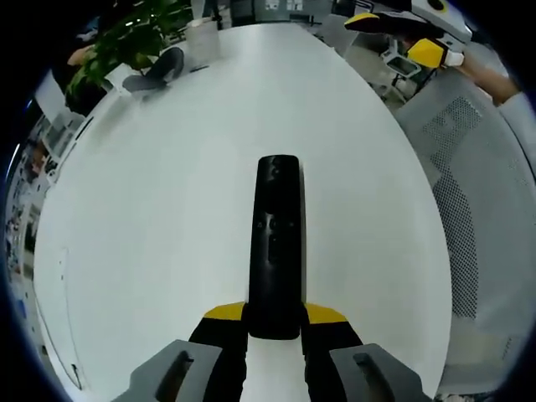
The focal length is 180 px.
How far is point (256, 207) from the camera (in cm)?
13.3
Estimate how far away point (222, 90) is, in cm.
23.3
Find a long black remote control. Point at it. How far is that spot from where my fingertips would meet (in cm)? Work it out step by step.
Where the fingertips would meet: at (274, 284), depth ≈ 12.4 cm
Long black remote control: at (274, 307), depth ≈ 10.6 cm
Forward = object depth − fingertip depth = 10.6 − 12.4 = -1.8 cm
Right of the fingertips ≈ 0.0 cm
Down from the fingertips ≈ 0.9 cm
Total distance = √(forward² + right² + down²) = √((-1.8)² + 0.0² + 0.9²) = 2.0 cm
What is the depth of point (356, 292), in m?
0.128
